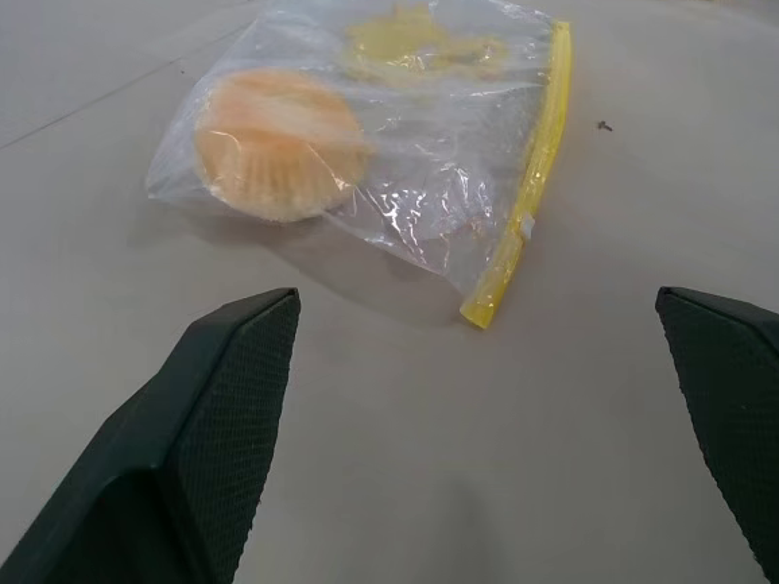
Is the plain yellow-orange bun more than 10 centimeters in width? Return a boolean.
False
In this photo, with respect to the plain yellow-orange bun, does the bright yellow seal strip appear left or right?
Right
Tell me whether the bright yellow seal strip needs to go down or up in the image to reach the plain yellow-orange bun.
Up
